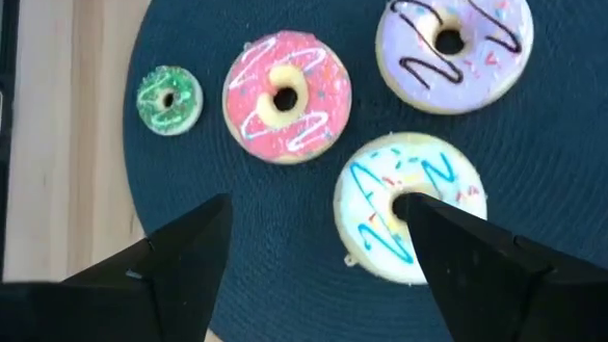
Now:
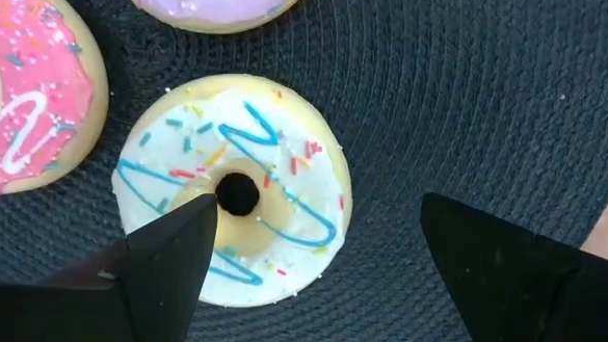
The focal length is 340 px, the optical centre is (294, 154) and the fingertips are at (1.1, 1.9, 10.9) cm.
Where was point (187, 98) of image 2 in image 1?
[405, 140]
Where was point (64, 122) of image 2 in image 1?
[329, 132]
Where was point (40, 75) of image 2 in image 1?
[330, 105]
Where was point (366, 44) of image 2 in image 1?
[514, 144]
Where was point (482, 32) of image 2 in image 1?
[601, 160]
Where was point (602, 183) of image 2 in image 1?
out of view
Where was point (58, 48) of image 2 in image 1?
[343, 95]
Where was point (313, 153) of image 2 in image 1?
[473, 193]
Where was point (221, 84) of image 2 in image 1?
[428, 138]
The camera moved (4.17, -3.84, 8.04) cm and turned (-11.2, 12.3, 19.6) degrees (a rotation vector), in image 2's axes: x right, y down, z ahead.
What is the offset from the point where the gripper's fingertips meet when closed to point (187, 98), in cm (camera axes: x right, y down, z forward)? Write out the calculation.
In image 1: (405, 140)
Lens distortion: small
With the camera's turn undone = (405, 140) rotated by (11.2, -12.3, -19.6) degrees = (310, 51)
Disparity in x = 310 − 187 = 123 px
Pixels from centre = 310 − 294 = 16 px
Depth = (focal length × move right − pixels from centre × move ahead) / disparity = (340 × 4.17 − 16 × 8.04) / 123 = (1417.8 − 128.64) / 123 = 1289.16 / 123 = 10.5 cm
Right of the camera = (x − centre x) × depth / focal length = (187 − 294) × 10.5 / 340 = -3.3 cm
Down from the camera = (y − centre y) × depth / focal length = (98 − 154) × 10.5 / 340 = -1.7 cm
From the fingertips = (right, down, depth) − fingertips = (-3.3, -1.7, 10.5) − (1.1, 1.9, 10.9) = (-4.4, -3.6, -0.4) cm
Is that point where the fingertips would close? no
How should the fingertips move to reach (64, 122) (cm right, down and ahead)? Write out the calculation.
In image 1: (329, 132)
Lens distortion: small
With the camera's turn undone = (329, 132) rotated by (11.2, -12.3, -19.6) degrees = (235, 66)
Disparity in x = 235 − 64 = 171 px
Pixels from centre = 235 − 294 = -59 px
Depth = (focal length × move right − pixels from centre × move ahead) / disparity = (340 × 4.17 − (-59) × 8.04) / 171 = (1417.8 − (-474.36)) / 171 = 1892.16 / 171 = 11.1 cm
Right of the camera = (x − centre x) × depth / focal length = (64 − 294) × 11.1 / 340 = -7.5 cm
Down from the camera = (y − centre y) × depth / focal length = (122 − 154) × 11.1 / 340 = -1.0 cm
From the fingertips = (right, down, depth) − fingertips = (-7.5, -1.0, 11.1) − (1.1, 1.9, 10.9) = (-8.6, -2.9, 0.2) cm
Is that point where the fingertips would close? no
